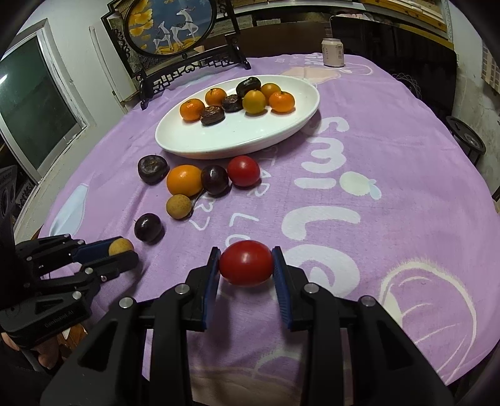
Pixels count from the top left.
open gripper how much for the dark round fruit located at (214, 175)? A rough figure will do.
0.03 metres

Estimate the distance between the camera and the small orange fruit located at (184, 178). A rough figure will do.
0.18 metres

